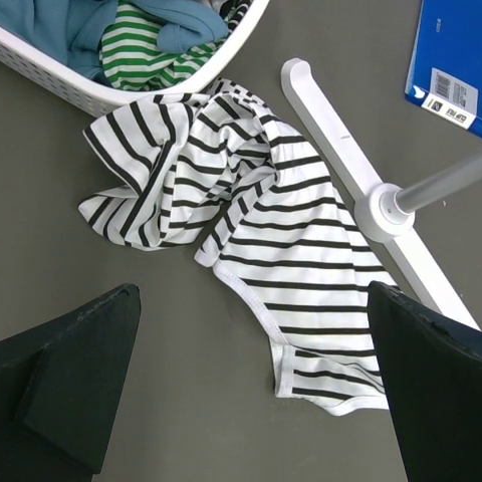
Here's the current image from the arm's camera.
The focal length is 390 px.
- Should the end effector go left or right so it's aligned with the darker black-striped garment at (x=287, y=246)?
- Right.
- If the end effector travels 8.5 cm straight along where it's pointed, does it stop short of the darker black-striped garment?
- Yes.
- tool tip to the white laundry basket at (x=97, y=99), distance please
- 20.5 cm.
